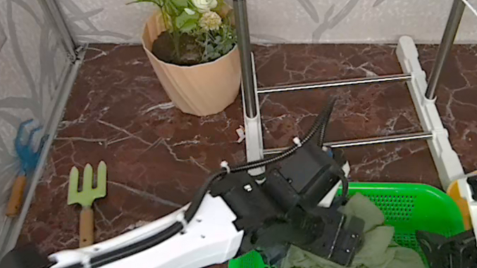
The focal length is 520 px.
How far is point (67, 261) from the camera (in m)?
0.448
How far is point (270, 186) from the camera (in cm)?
62.2
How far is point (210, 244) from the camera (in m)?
0.519
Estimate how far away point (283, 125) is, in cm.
109.1
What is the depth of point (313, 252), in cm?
70.0
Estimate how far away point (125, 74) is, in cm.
118.1
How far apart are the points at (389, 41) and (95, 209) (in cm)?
74.6
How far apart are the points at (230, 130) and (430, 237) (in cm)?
52.5
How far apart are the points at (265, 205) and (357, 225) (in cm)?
20.3
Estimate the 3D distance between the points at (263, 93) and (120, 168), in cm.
32.8
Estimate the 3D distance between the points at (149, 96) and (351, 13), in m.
0.496
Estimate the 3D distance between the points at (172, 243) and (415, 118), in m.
0.707
